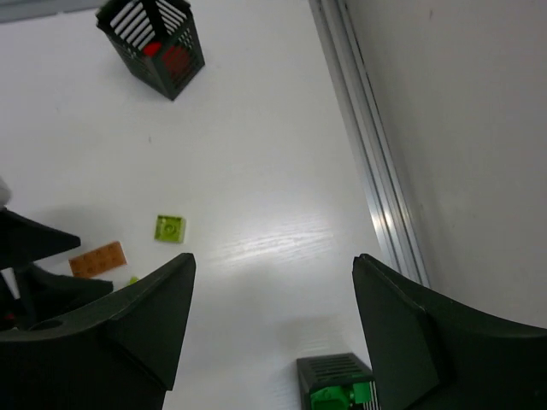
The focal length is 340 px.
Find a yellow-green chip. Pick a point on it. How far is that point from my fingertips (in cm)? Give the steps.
Where the fingertips would meet: at (273, 258), depth ≈ 14.9 cm
Yellow-green chip: at (169, 226), depth ≈ 43.2 cm
Ahead = object depth - fingertip depth = 43.2 - 14.9 = 28.3 cm
Right of the fingertips ≈ -13.9 cm
Down from the fingertips ≈ 0.1 cm
Total distance = √(ahead² + right² + down²) = √(28.3² + (-13.9)² + 0.1²) = 31.5 cm
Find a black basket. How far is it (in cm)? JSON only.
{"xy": [152, 34], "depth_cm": 46.0}
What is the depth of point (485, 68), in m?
0.304
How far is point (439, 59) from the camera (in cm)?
36.0
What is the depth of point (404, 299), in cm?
9.1
